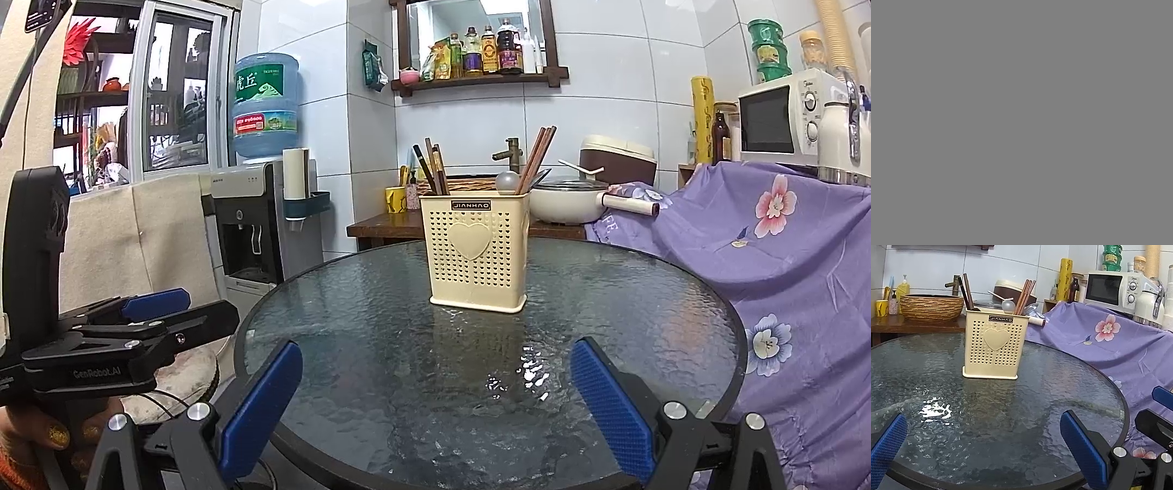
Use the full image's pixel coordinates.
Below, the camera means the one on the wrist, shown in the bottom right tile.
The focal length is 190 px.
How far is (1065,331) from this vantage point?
111.4 cm

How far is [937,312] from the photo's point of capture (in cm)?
88.0

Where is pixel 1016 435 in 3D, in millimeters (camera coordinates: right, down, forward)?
(-6, 107, 290)

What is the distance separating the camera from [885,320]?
85.3 cm

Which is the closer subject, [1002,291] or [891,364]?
[891,364]

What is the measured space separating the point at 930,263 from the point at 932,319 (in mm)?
547

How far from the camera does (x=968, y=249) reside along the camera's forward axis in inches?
45.58

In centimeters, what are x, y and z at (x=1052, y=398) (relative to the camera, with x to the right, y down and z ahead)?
(7.0, 6.9, 42.5)

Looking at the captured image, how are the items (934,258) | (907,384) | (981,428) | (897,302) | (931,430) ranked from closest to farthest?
(931,430), (981,428), (907,384), (897,302), (934,258)

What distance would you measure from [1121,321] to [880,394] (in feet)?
3.39

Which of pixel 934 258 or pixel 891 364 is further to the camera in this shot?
pixel 934 258

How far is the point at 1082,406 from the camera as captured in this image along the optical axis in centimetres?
41.2

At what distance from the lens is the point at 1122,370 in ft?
2.59

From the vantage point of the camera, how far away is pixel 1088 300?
1219mm

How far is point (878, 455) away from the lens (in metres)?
0.06

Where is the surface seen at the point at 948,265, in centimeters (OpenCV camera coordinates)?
(-49.5, -73.4, 114.8)

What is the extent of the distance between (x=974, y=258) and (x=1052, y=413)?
1.28 metres

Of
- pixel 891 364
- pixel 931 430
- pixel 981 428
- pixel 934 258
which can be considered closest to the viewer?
pixel 931 430

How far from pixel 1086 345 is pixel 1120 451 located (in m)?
0.96

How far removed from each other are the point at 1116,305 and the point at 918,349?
3.469 ft

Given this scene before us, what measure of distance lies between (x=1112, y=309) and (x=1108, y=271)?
0.833ft

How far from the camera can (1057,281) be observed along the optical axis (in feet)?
5.04

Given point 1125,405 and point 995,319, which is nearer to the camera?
point 995,319
